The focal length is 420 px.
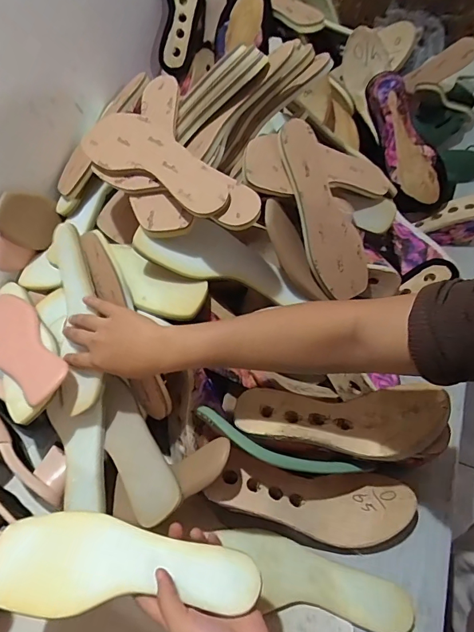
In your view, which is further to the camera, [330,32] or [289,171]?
[330,32]

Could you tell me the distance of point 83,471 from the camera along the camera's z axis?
19.92 inches

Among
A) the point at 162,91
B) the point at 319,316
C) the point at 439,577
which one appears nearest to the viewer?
the point at 319,316

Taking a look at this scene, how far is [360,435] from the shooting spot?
0.485 meters

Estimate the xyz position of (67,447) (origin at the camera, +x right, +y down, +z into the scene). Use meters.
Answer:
(-0.209, 0.162, 0.521)

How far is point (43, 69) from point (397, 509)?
2.508ft

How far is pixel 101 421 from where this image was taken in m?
0.505

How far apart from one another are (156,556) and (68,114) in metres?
0.660

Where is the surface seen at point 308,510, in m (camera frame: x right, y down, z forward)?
(0.083, 0.227, 0.492)

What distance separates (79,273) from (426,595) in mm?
542

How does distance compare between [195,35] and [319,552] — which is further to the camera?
[195,35]

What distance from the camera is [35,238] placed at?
65.7cm

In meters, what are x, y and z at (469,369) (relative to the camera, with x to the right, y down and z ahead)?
(0.175, 0.040, 0.319)

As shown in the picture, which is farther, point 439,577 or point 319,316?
point 439,577

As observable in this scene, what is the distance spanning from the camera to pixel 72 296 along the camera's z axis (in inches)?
21.24

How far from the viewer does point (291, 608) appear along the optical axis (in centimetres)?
45.6

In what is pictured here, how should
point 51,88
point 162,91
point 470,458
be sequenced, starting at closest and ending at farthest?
point 162,91
point 51,88
point 470,458

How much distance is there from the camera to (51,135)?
2.181 ft

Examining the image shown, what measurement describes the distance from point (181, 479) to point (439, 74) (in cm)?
90.4

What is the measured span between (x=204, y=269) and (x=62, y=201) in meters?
0.304

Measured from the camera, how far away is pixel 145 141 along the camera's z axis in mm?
510

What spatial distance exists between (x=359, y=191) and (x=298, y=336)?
30.7cm

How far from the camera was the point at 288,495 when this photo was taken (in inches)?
19.53
